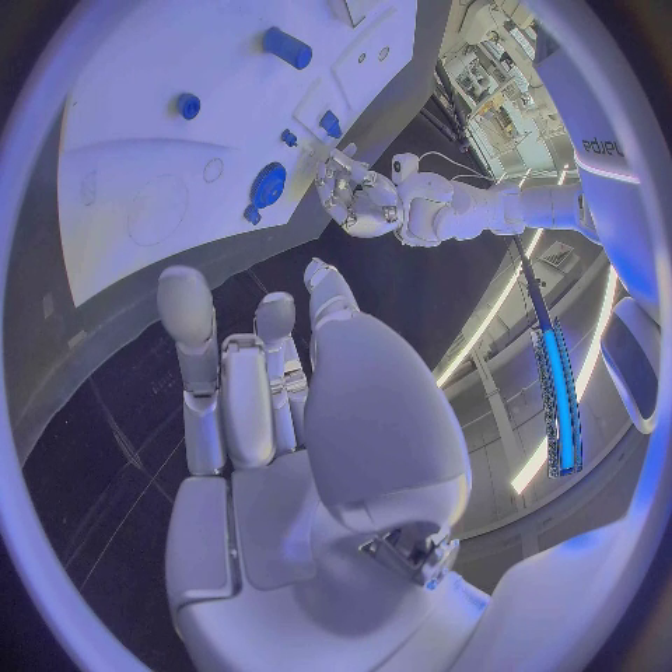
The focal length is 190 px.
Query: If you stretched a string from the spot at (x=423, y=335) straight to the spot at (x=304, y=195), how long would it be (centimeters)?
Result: approx. 91.7 centimeters
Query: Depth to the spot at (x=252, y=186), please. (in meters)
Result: approx. 0.216 meters
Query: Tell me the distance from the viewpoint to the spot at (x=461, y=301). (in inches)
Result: approx. 35.7 inches
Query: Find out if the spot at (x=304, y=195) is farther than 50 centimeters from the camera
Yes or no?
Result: no
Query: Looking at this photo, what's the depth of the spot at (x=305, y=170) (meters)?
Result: approx. 0.293 meters
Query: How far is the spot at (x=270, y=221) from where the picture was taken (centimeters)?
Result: approx. 34.3 centimeters
